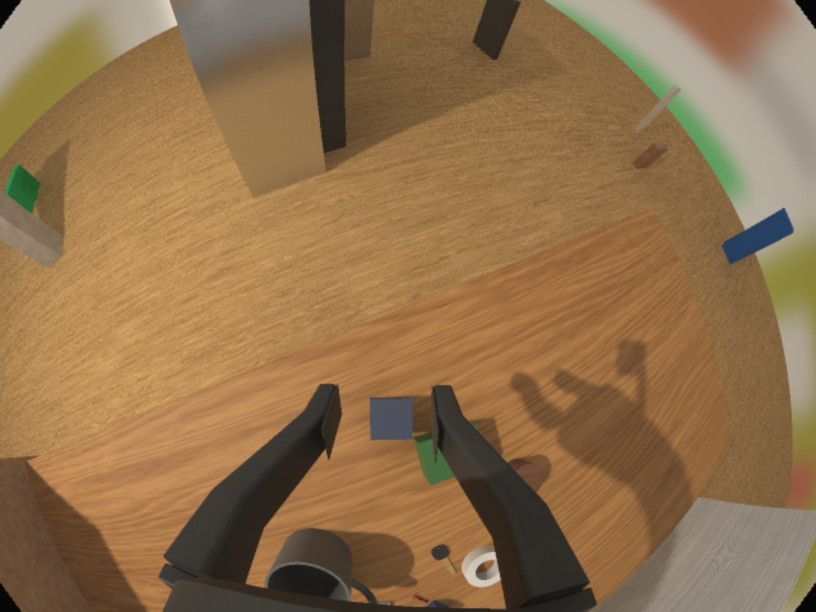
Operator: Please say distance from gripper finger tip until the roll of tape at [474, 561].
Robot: 0.298 metres
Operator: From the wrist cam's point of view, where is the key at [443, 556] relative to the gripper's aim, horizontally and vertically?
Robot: Right 0.051 metres, down 0.284 metres
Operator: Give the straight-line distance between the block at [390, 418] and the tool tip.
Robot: 0.160 metres
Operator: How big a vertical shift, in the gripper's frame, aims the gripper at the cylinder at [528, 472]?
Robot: Down 0.184 metres
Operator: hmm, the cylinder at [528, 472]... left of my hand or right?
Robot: Right
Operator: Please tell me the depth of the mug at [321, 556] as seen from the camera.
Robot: 0.213 metres
